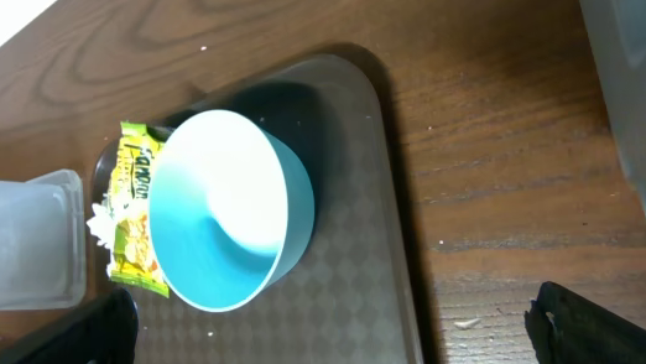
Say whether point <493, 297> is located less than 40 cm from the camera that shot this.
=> yes
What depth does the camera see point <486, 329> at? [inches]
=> 7.9 in
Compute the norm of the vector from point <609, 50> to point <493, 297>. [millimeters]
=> 127 mm
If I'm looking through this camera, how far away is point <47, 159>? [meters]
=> 0.464 m
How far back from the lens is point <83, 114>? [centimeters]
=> 42.5 cm
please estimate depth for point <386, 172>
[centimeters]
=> 23.0 cm
